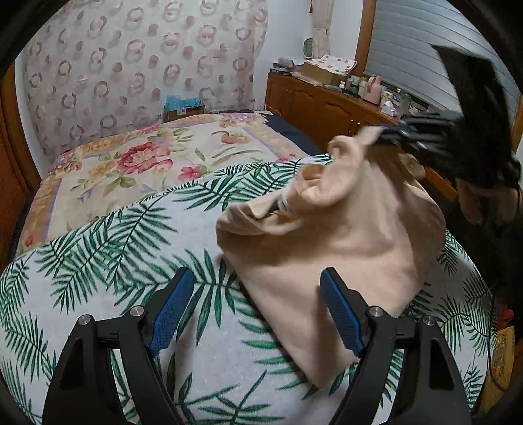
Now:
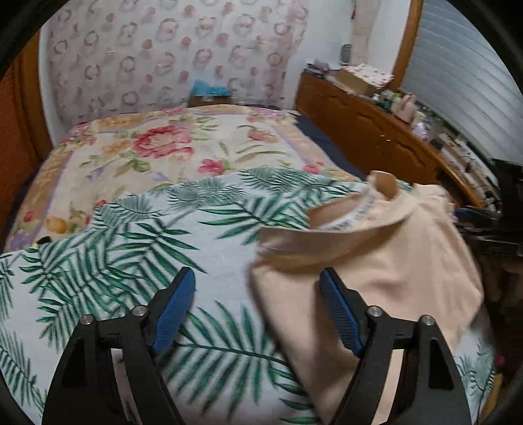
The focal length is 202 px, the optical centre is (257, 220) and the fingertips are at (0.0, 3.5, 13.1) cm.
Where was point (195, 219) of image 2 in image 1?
[171, 199]
